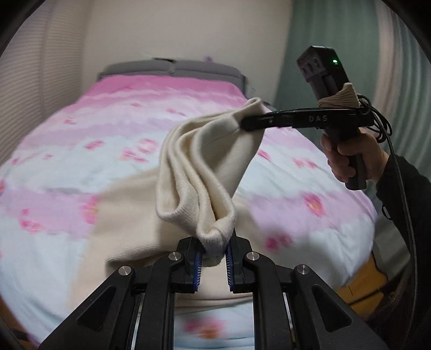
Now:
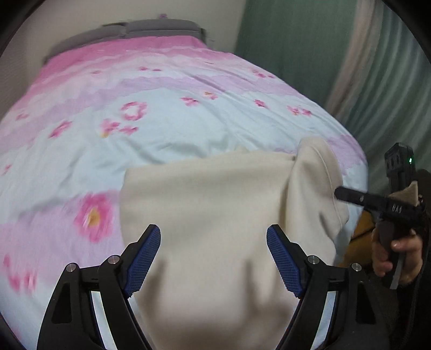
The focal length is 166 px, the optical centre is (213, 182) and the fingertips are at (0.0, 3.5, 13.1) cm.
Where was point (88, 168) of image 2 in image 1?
[104, 178]
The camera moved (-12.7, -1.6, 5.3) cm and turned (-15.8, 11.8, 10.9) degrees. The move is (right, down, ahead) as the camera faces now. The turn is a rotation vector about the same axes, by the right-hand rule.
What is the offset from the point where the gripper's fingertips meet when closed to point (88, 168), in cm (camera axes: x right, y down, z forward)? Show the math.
Match in image 1: (104, 178)
Lens distortion: large, but it has little effect on this depth
Without the rotation = (104, 178) rotated by (15.8, -11.8, -10.9) degrees = (39, 155)
Parallax in x = 39 - 88 = -49 px
Pixels from centre = 39 - 213 = -174 px
Depth = (focal length * move right - pixels from centre * move ahead) / parallax = (166 * (-12.7) - (-174) * 5.3) / (-49) = (-2108.2 - (-922.2)) / (-49) = -1186 / (-49) = 24.2 cm
Right of the camera ~ -23.0 cm
Down from the camera ~ -2.5 cm
From the fingertips = (right, down, depth) - fingertips = (-23.0, -2.5, 24.2) - (0.0, 3.5, 13.1) = (-23.0, -6.0, 11.1) cm
Between the fingers? no
